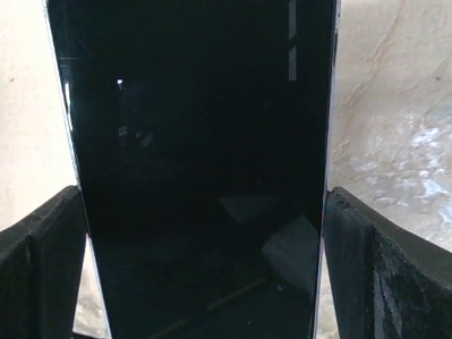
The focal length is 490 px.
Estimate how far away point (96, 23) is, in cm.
11.7
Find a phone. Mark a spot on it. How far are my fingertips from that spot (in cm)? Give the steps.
Where the fingertips would meet: at (206, 195), depth ≈ 15.0 cm
Phone: at (194, 23), depth ≈ 11.7 cm
Ahead = object depth - fingertip depth = 11.7 - 15.0 = -3.3 cm
Right of the fingertips ≈ -0.3 cm
Down from the fingertips ≈ -4.4 cm
Total distance = √(ahead² + right² + down²) = √((-3.3)² + (-0.3)² + (-4.4)²) = 5.5 cm
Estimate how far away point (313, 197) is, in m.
0.14
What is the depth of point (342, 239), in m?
0.13
